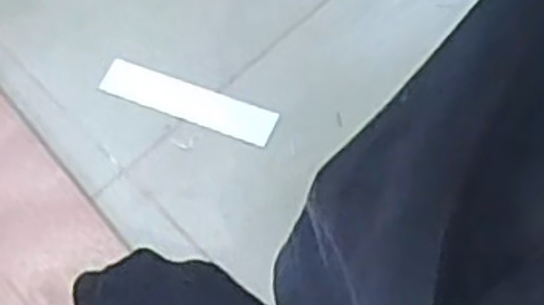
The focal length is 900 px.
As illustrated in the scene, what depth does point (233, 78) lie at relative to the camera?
2.074ft

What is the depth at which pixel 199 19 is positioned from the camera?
0.659 m

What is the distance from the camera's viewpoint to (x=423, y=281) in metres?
0.383

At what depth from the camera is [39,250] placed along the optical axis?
1.896 ft

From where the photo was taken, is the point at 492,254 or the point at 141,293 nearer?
the point at 492,254

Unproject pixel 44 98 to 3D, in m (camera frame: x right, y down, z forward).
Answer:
(-0.159, -0.038, 0.643)

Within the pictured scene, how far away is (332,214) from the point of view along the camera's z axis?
0.420 m

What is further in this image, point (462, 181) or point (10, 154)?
point (10, 154)

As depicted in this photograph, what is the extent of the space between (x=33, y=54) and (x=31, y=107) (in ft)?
0.149

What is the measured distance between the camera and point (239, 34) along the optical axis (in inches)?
25.49

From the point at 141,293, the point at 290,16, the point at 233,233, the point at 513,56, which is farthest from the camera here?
the point at 290,16

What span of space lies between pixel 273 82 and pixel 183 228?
118 millimetres

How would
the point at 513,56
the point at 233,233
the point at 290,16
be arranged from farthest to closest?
1. the point at 290,16
2. the point at 233,233
3. the point at 513,56

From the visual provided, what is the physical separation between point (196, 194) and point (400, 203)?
0.245 metres

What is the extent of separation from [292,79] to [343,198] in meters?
0.225

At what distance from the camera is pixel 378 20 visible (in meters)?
0.636

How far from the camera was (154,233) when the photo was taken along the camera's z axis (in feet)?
1.926

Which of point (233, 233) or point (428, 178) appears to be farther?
point (233, 233)

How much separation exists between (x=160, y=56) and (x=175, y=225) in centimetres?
13.0

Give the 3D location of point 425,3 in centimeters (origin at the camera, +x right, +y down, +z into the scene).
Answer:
(10.9, -10.6, 63.3)

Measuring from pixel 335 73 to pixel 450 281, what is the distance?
10.42 inches

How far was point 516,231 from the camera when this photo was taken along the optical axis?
0.371 meters

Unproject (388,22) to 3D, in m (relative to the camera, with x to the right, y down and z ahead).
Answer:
(0.083, -0.092, 0.633)
